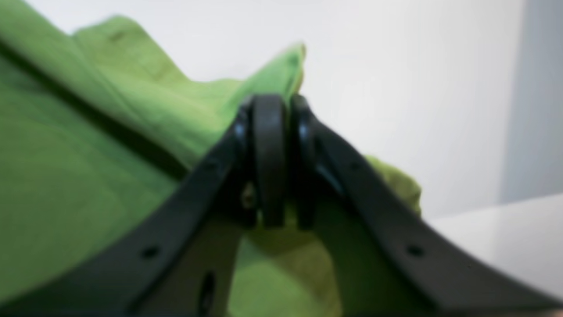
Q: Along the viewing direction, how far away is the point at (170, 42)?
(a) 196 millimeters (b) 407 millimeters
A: a
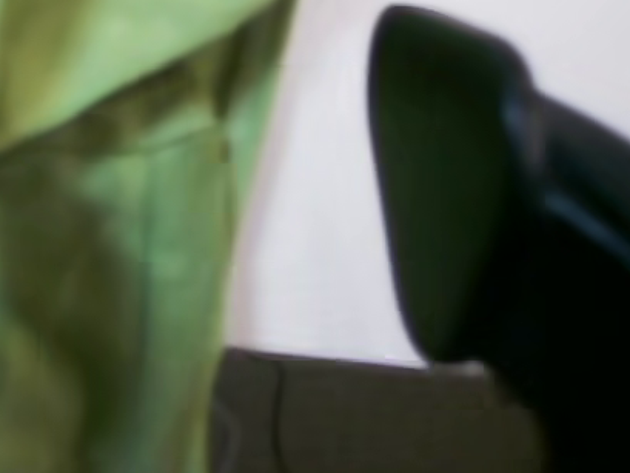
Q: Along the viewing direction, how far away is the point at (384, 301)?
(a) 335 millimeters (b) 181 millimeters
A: b
